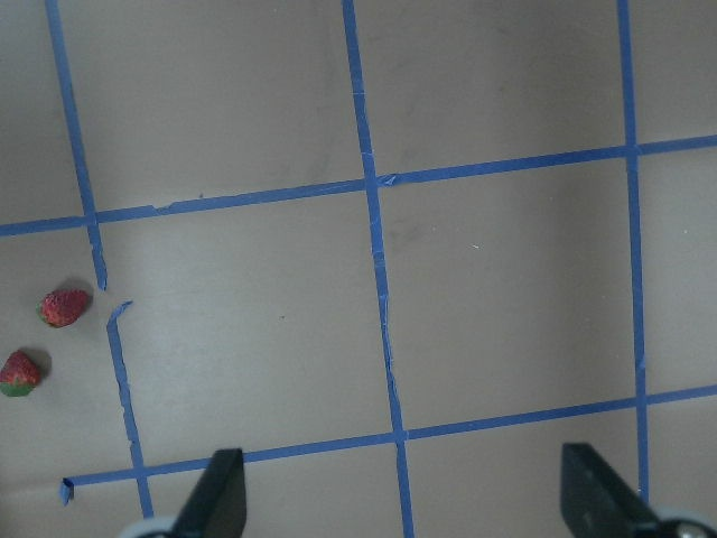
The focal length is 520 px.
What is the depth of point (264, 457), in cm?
49.0
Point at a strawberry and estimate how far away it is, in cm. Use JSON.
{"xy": [61, 307], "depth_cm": 43.2}
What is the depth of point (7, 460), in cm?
47.4
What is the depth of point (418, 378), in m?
0.486
